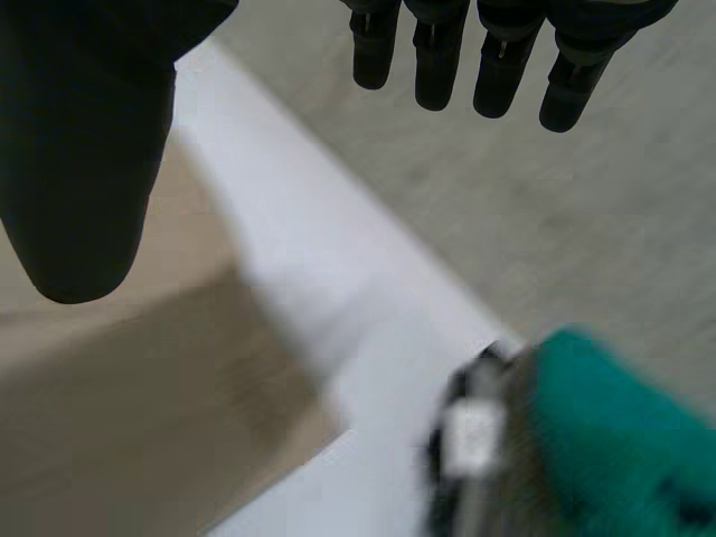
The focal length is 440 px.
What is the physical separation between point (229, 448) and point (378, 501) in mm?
99

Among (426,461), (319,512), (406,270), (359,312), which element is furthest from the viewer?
(406,270)

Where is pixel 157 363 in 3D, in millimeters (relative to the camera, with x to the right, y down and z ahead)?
(-102, 51, 227)

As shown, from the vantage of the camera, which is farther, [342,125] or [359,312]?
[342,125]

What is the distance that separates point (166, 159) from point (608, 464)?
1.183 feet

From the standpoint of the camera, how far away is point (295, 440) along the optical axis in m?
0.252

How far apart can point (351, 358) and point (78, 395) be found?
192mm

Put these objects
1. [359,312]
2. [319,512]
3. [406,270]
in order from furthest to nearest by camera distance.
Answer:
[406,270] → [359,312] → [319,512]

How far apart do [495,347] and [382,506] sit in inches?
7.60

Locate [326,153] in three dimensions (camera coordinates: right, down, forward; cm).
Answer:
(-4.3, -16.9, 67.4)

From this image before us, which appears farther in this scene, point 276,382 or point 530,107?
point 530,107

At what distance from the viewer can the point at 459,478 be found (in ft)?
0.873

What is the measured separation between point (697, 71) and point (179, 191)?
0.579 metres

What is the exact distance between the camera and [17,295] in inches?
7.98

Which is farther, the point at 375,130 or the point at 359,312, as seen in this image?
the point at 375,130

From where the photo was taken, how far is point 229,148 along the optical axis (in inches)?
17.83

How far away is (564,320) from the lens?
0.625m

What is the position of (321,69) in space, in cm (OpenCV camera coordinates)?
(-4.8, -28.8, 65.0)

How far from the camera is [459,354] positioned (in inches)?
18.92

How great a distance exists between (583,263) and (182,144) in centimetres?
51.9

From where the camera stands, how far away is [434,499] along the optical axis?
11.19 inches

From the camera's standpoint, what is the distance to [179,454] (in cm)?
20.3

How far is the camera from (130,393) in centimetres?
20.7
